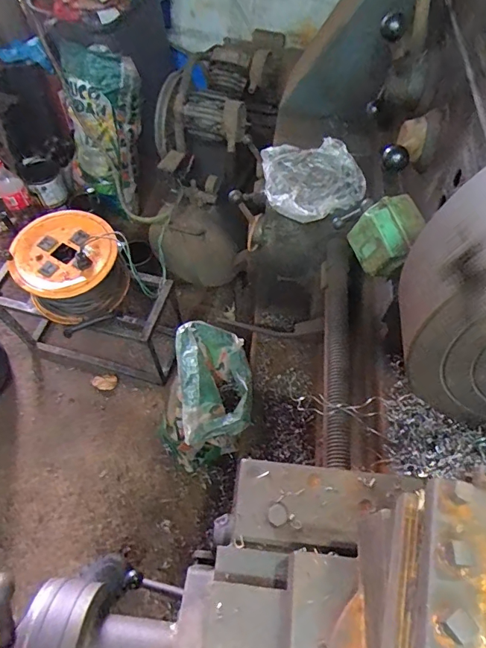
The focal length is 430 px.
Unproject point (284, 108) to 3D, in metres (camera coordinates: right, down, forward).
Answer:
(0.097, -0.508, 1.023)

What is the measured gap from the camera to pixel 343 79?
3.182 ft

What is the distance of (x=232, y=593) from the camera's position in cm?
44.7

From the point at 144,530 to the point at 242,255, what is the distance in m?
0.865

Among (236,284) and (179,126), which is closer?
(179,126)

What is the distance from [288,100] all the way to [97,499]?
121.1 cm

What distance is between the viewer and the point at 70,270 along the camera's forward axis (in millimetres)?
1126

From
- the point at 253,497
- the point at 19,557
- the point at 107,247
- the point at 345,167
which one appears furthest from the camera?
the point at 19,557

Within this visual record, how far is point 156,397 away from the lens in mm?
1451

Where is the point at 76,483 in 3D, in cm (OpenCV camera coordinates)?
(-50.7, 48.4, 132.3)

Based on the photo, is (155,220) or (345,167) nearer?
(345,167)

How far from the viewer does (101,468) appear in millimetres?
1344

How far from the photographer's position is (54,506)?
130.8cm

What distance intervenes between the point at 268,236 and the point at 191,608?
2.358ft

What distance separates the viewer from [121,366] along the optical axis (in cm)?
148.9

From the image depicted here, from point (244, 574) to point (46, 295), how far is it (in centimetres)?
87.7

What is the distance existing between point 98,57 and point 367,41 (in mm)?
953

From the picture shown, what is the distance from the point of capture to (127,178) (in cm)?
170.0

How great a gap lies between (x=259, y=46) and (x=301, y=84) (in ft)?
1.442

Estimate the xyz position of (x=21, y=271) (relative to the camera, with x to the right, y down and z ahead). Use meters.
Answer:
(-0.579, -0.137, 1.135)

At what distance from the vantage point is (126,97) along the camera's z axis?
5.111 ft

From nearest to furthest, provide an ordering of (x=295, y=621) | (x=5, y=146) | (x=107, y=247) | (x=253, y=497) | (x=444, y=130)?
(x=295, y=621) < (x=253, y=497) < (x=444, y=130) < (x=107, y=247) < (x=5, y=146)

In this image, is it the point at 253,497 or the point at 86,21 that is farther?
the point at 86,21
